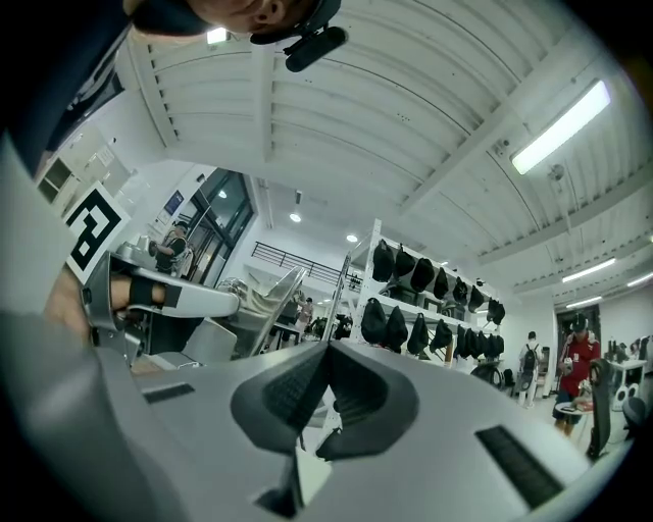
what's the gap in depth from the spot at pixel <413, 313> to the spot at pixel <270, 232>
Measure in metres. Format: JSON Answer: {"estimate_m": 5.65}
Camera-to-spot at pixel <267, 237> range? Measure in metres. Format: JSON Answer: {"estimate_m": 6.48}
Hey, which is nearer the camera, the spot at pixel <212, 157> or the spot at pixel <209, 225>? Format: JSON Answer: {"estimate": "spot at pixel <212, 157>"}
At what distance from the camera does the spot at pixel <367, 318> appear? Measure in metres. Format: JSON Answer: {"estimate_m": 0.81}
What is the depth value of the spot at pixel <216, 197>? Measure in metres. Format: JSON Answer: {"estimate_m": 3.82}
How far do you reckon the spot at pixel <367, 318> is from the spot at pixel <216, 197>? Measure in metres. Format: JSON Answer: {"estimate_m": 5.20}
